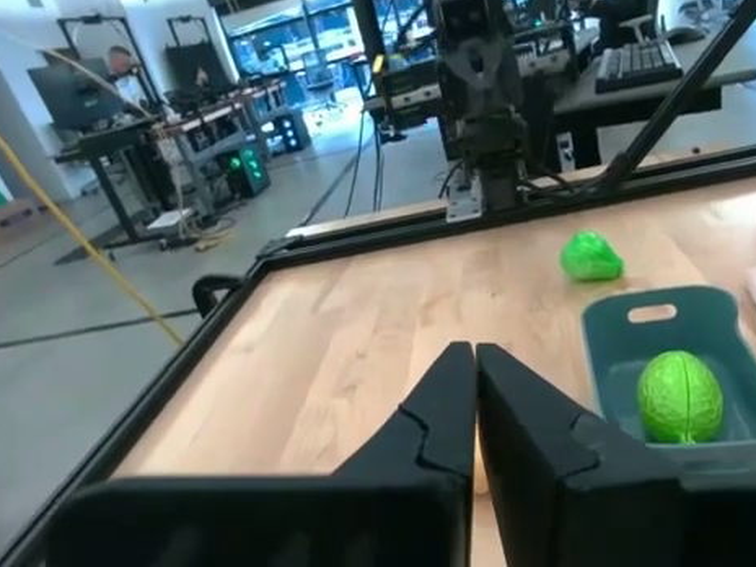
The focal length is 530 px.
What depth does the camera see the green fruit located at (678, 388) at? 31.2 cm
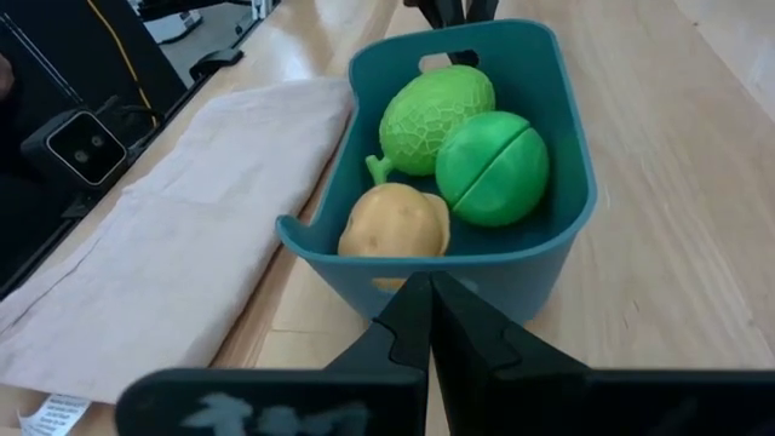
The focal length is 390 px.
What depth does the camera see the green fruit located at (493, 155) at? 16.2 cm
